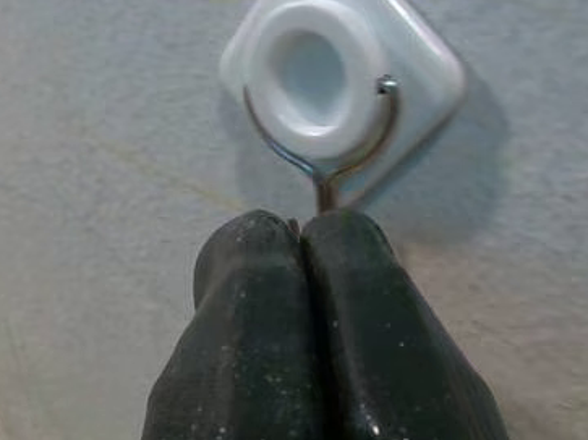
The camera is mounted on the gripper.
I'd like the distance from the camera to point (337, 401).
(A) 6.4 cm (B) 3.0 cm
A
Point (415, 105) and point (128, 308): which of them is farther from the lens?
(A) point (415, 105) (B) point (128, 308)
B
How much distance separates the camera from point (538, 225)?
(A) 22.3 cm (B) 10.8 cm
B
